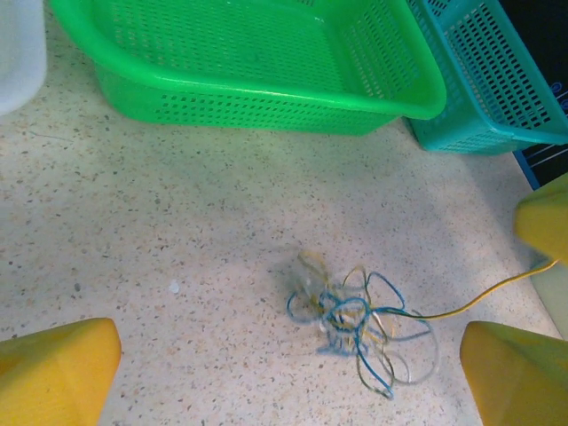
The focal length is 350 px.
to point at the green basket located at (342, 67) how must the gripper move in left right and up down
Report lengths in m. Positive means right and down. 0.070, -0.036
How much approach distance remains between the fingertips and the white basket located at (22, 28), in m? 0.123
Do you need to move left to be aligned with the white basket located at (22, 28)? yes
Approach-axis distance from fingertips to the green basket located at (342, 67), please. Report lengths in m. 0.441
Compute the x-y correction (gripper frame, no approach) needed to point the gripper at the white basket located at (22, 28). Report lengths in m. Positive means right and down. -0.133, -0.077
